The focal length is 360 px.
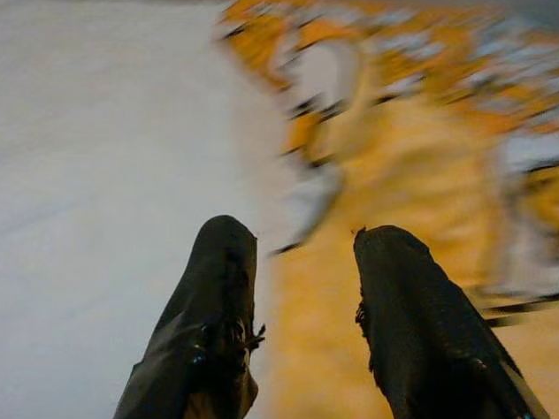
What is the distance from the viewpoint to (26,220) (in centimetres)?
33.8

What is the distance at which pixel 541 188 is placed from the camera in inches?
10.76

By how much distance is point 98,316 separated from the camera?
26.5 centimetres

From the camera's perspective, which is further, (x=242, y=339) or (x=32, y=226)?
(x=32, y=226)

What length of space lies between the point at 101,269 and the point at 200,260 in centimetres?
25.9

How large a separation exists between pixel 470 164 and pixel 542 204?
0.058m

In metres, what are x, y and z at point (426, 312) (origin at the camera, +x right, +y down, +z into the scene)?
(0.026, 0.019, 0.065)

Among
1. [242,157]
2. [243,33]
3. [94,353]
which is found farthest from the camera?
[243,33]

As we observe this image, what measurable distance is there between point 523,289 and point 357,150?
0.158 metres

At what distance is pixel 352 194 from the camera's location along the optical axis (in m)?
0.305

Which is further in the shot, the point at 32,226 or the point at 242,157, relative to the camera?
the point at 242,157

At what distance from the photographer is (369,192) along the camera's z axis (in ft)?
0.994

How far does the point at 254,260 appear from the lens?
0.091 metres

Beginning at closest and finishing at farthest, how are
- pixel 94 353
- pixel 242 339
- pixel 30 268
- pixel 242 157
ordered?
pixel 242 339 < pixel 94 353 < pixel 30 268 < pixel 242 157

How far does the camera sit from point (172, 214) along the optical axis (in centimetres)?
34.9

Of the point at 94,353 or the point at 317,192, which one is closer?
the point at 94,353

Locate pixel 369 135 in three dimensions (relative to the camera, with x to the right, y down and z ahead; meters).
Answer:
(0.078, -0.064, 0.315)

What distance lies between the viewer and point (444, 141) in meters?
0.300

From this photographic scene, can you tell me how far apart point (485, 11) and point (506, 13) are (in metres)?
0.051

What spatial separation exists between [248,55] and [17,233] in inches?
19.18

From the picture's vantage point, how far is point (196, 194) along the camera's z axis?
37.4 cm

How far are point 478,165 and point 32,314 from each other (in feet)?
1.196

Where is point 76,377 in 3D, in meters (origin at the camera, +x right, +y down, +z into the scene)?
(-0.134, 0.110, 0.237)
